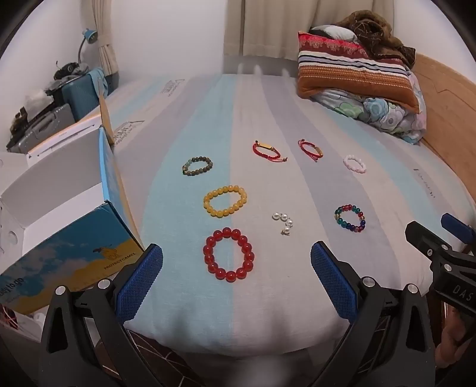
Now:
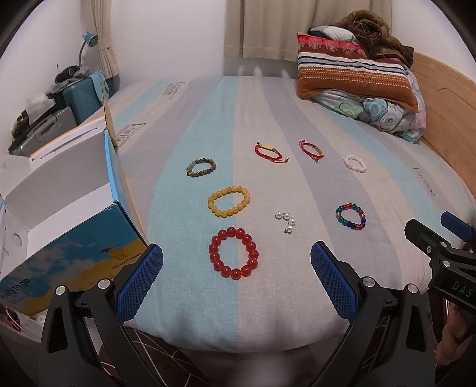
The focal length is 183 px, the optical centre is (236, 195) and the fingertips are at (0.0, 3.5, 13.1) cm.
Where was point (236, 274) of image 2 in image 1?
[231, 277]
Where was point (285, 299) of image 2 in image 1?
[282, 302]
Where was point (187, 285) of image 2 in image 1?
[182, 286]
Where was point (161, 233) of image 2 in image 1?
[157, 233]
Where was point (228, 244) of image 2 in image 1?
[223, 246]
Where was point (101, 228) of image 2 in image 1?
[93, 228]
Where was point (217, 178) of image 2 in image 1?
[214, 177]
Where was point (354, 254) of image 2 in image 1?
[353, 256]
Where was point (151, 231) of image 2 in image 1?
[146, 231]
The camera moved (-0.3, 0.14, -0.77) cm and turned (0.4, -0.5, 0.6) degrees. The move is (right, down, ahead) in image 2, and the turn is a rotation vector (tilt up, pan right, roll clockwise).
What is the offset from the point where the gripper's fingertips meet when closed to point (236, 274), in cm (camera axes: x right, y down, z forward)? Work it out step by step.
Match in image 1: (231, 277)
Lens distortion: small
Corrected for the turn = (231, 277) rotated by (-0.4, 0.5, -0.6) degrees = (233, 279)
Disparity in y = 279 - 274 = 5 px, too small to triangulate
Depth ≈ 22.2 cm
Right of the camera ≈ 0.0 cm
Down from the camera ≈ 10.3 cm
Offset = (right, down, depth) - fingertips = (0.0, 10.3, 22.2) - (0.0, 3.5, 13.1) = (0.0, 6.8, 9.1) cm
Would closing now pinch that exact spot? no
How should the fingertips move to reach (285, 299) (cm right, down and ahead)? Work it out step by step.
Match in image 1: (282, 302)
Lens distortion: too large to triangulate
Depth ≈ 20.0 cm
Right of the camera ≈ 6.3 cm
Down from the camera ≈ 13.2 cm
Offset = (right, down, depth) - fingertips = (6.3, 13.2, 20.0) - (0.0, 3.5, 13.1) = (6.3, 9.7, 6.9) cm
Would closing now pinch that exact spot? no
